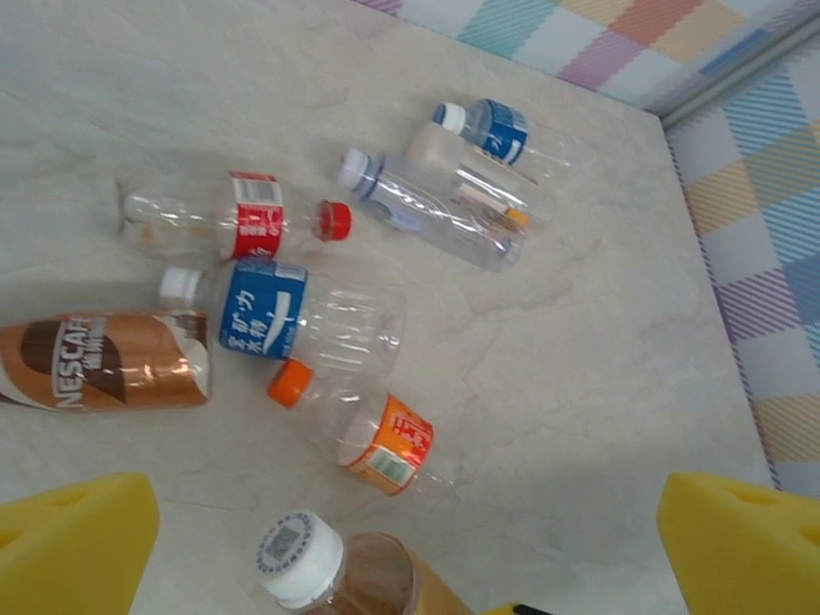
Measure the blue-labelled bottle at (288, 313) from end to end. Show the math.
Actual size ≈ 15.8 cm
Opposite edges: (162, 284), (400, 339)
Size in pixels = √((400 - 162)² + (339 - 284)²) = 244 px
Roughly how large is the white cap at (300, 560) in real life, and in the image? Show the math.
Actual size ≈ 3.2 cm
Opposite edges: (269, 529), (329, 589)
Size in pixels = √((329 - 269)² + (589 - 529)²) = 85 px
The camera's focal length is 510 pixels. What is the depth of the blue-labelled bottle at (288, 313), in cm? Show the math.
Distance from the camera = focal length × actual size / size in pixels = 510 × 15.8 / 244 = 33.0 cm
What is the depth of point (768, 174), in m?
0.716
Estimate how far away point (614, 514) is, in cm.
49.3
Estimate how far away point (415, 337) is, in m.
0.437
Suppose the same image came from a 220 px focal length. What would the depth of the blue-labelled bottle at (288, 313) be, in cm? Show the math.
Distance from the camera = focal length × actual size / size in pixels = 220 × 15.8 / 244 = 14.2 cm
